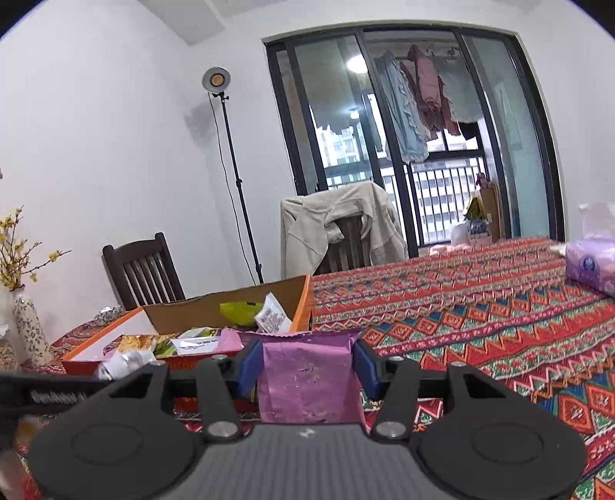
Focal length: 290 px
Tell me which of point (423, 118) and point (231, 245) is more distant from the lens.
That's point (423, 118).
Tell me which of point (361, 130) and point (406, 406) is more distant from the lens.
That's point (361, 130).
Tell me which of point (424, 92) and point (209, 227) is more distant from the lens.
That's point (424, 92).
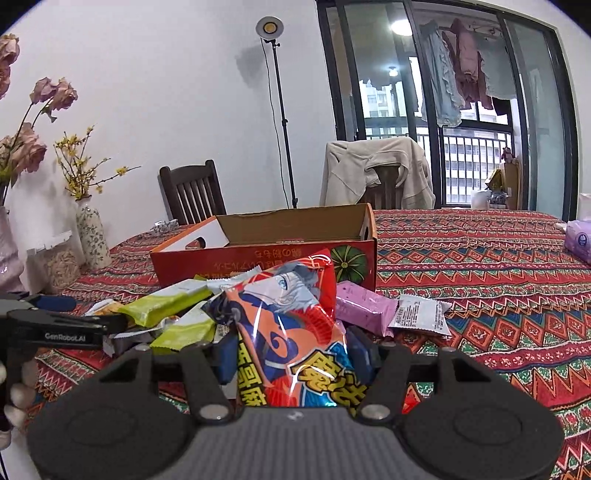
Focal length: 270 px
Tell me which of point (275, 189) and point (321, 327) is more distant from the lens.
That's point (275, 189).
Tell me which of point (267, 54) and point (258, 141) is more distant from the lens.
That's point (258, 141).
Tell me which of point (157, 79) and point (204, 206) is more distant from the lens.
That's point (204, 206).
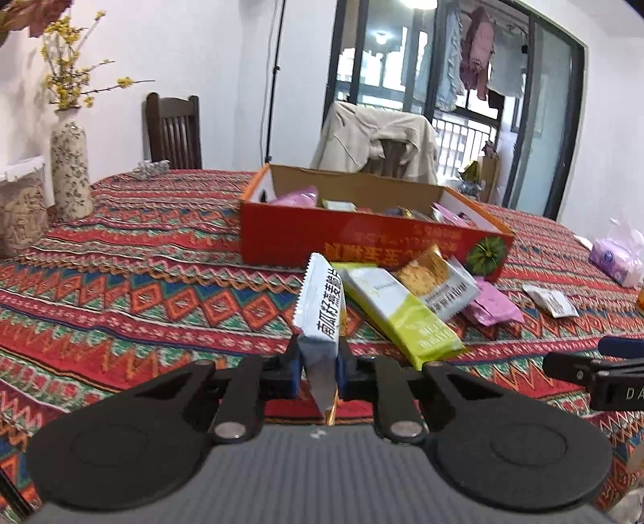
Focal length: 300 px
Tell me which of point (410, 86) and point (224, 302) is more distant from the lens.
That's point (410, 86).
Tell me which of point (504, 106) and point (510, 355) is more distant from the lens.
That's point (504, 106).
Tell me which of point (363, 429) and point (336, 44) is more distant from the lens.
That's point (336, 44).
